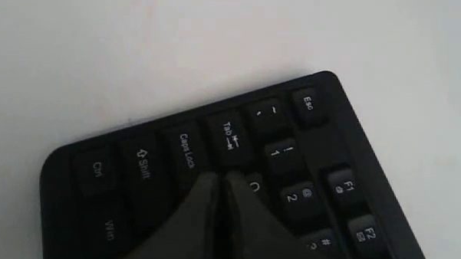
Along the tool's pointing axis, how far past the tip is the keyboard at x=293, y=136? Answer in centimetres. Leave out the unit.
4.9

wrist view, how much up or down to line the jaws with the keyboard? Answer in centimetres.
up: 0.7

Would you need to slide right to line up with the keyboard? Write 1 for yes and 0 for no.
1

